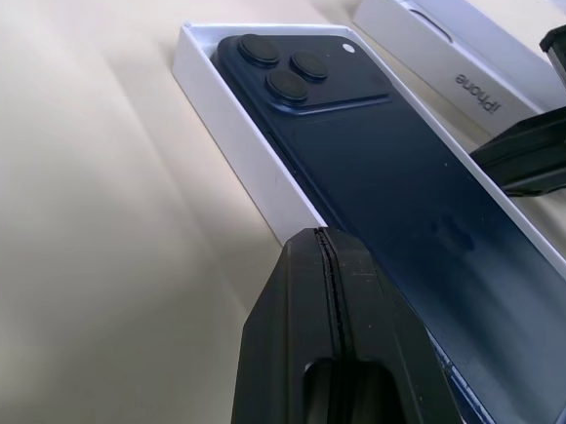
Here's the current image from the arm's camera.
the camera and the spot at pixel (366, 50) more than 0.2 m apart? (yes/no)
no
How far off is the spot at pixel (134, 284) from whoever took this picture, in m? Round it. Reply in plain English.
I'd say 0.09 m.
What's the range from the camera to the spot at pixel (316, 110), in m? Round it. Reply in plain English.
0.13 m from the camera.
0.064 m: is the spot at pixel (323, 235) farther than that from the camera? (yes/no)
yes
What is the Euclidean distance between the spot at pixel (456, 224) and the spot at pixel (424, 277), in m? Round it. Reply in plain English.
I'd say 0.03 m.
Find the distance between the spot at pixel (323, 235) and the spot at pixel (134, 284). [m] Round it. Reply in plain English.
Roughly 0.05 m in a straight line.
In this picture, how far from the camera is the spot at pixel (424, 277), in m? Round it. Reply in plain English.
Estimated at 0.10 m.
